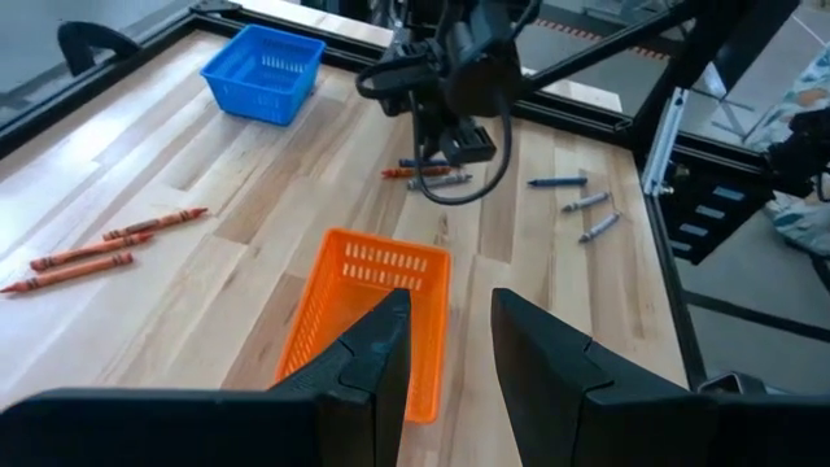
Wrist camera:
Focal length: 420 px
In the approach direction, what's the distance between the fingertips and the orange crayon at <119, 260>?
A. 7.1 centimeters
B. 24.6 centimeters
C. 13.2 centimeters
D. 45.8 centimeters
B. 24.6 centimeters
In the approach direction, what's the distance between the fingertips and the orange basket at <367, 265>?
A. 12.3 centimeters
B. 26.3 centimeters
B. 26.3 centimeters
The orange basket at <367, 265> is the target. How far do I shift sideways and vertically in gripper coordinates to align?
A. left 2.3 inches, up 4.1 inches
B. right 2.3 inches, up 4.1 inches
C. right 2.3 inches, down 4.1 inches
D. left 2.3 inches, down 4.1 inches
D. left 2.3 inches, down 4.1 inches
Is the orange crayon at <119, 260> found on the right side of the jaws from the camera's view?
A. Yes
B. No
B. No
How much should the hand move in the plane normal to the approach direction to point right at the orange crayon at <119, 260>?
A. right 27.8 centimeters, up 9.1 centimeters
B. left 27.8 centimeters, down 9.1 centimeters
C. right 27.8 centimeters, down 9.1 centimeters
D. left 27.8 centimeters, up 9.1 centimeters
B. left 27.8 centimeters, down 9.1 centimeters
